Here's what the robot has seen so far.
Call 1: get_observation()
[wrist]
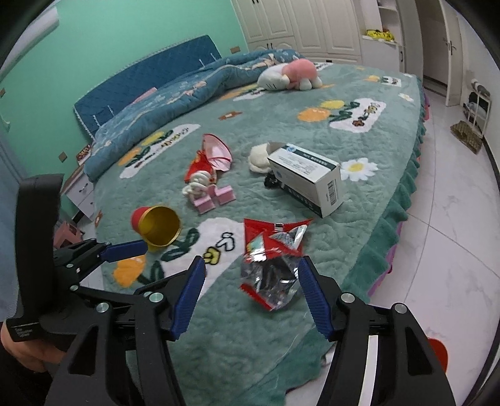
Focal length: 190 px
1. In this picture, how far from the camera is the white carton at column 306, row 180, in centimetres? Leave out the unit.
21.0
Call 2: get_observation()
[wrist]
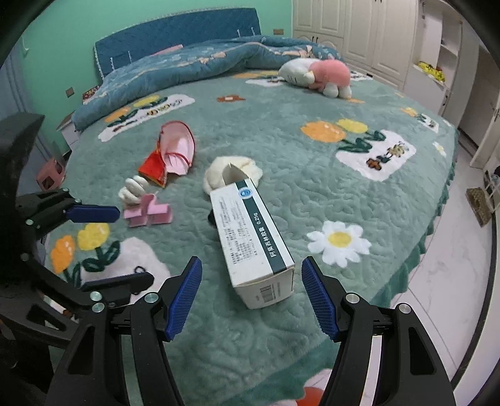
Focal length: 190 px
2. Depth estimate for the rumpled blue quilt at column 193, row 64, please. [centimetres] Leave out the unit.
64.3
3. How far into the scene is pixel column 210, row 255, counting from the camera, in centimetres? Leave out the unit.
20.6
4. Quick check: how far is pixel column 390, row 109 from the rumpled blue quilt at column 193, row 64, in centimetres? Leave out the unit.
81.0
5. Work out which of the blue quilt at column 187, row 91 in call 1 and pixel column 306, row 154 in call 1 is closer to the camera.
pixel column 306, row 154 in call 1
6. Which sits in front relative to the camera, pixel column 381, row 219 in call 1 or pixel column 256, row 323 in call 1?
pixel column 256, row 323 in call 1
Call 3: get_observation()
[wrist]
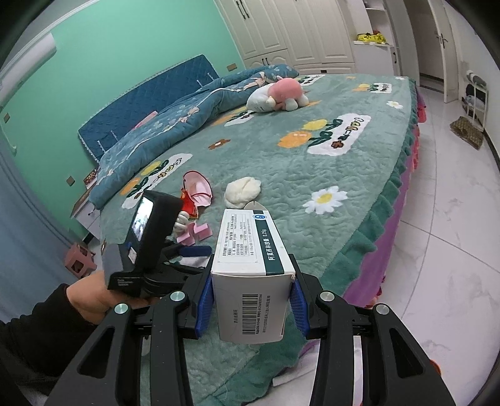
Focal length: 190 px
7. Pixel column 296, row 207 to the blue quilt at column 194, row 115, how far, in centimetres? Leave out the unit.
85.7
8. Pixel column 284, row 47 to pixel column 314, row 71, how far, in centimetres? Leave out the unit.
48.8
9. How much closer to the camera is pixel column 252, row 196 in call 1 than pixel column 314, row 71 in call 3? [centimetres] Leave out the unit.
139.7
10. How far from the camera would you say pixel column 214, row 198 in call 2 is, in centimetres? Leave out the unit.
17.6
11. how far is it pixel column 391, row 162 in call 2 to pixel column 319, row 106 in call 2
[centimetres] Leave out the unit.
24.8
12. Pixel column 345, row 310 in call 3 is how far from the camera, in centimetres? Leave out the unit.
6.4
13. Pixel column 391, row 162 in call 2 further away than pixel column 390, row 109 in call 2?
no
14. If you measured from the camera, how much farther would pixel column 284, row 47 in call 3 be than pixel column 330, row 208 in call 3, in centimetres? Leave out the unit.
139.2
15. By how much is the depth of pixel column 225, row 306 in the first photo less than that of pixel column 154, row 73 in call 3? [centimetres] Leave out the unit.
139.1
